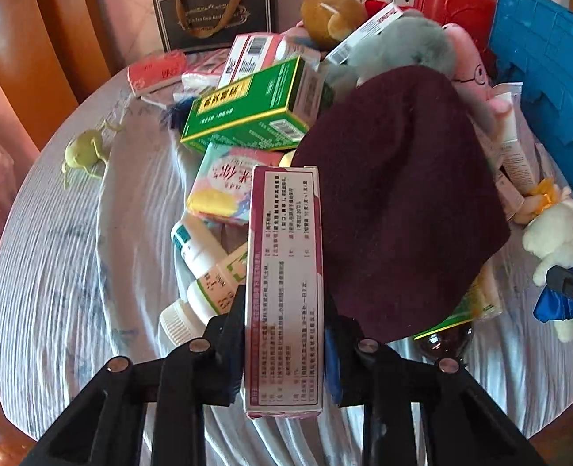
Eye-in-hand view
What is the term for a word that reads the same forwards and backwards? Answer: A palindrome
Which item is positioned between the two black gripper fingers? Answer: A long, narrow pink box is positioned between the two black gripper fingers.
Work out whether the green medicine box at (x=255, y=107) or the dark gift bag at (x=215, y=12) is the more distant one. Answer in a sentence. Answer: The dark gift bag is the farther one.
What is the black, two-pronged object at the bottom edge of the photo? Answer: A robotic gripper
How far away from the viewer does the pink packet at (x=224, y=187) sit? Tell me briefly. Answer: Looks like 22.7 centimeters.
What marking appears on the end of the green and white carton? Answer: A barcode
